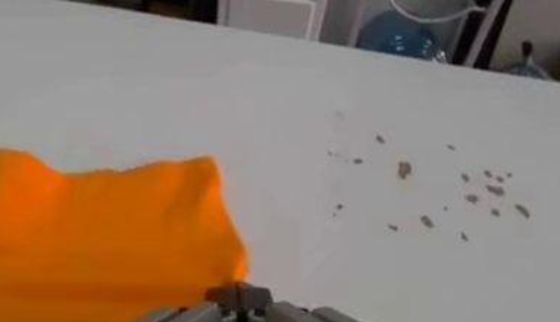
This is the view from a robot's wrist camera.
> Guess how far the point at (30,168) is from the lens.
260 mm
> Looking at this photo, what's the depth of the point at (548,296)?
267 mm
> I need the actual distance from the point at (322,244) to the point at (548,296), not the on-screen one.
117 mm
> Give me the range from the camera to the point at (293,238).
266 mm
